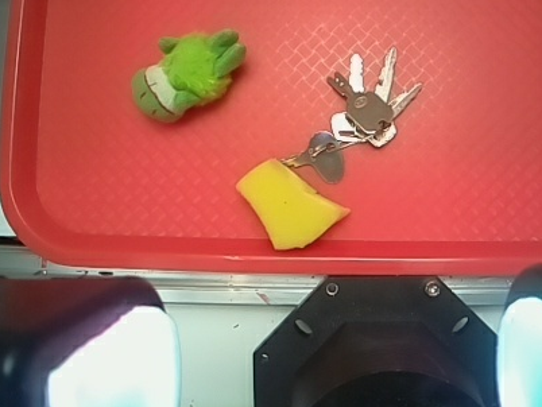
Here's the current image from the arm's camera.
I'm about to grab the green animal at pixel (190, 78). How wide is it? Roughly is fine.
About 4 cm.
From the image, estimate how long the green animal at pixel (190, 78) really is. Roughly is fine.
About 7 cm.
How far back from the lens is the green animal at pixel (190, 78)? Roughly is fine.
About 26 cm.
